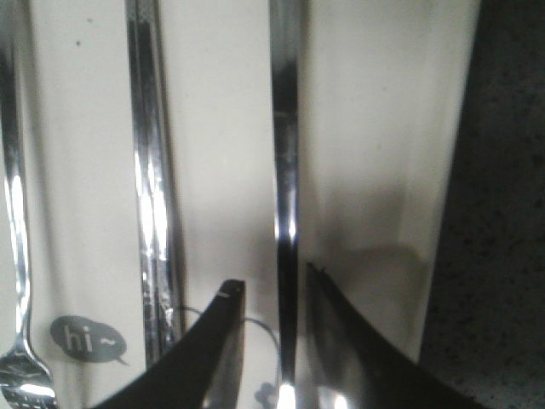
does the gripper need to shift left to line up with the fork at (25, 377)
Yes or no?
yes

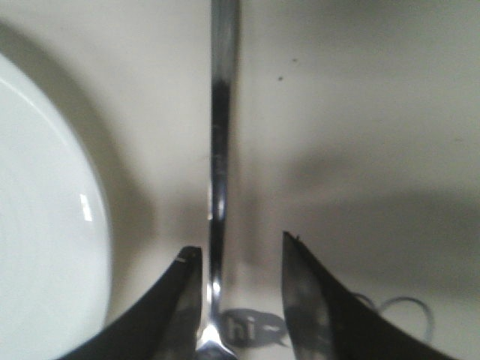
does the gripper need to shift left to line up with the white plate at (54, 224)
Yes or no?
yes

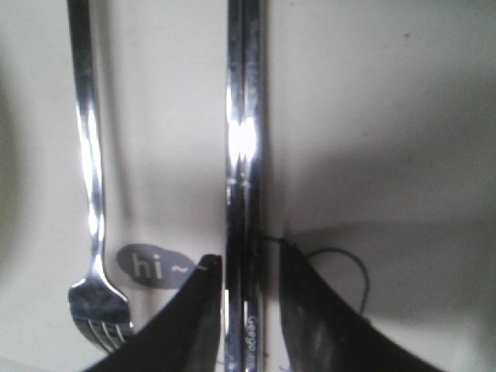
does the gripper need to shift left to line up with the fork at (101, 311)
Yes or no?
yes

